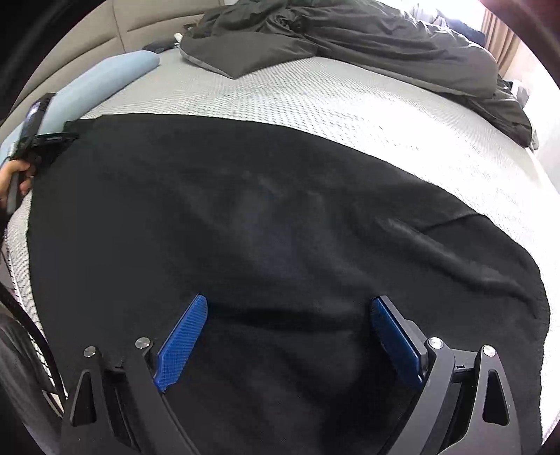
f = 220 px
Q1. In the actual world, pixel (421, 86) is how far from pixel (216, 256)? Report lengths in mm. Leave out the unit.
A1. 705

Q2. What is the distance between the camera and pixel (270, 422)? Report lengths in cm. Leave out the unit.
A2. 8

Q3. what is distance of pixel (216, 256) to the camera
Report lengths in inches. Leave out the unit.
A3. 5

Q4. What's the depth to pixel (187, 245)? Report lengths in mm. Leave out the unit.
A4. 129

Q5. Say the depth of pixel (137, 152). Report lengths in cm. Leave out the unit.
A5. 18

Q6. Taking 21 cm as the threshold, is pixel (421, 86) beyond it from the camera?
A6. yes

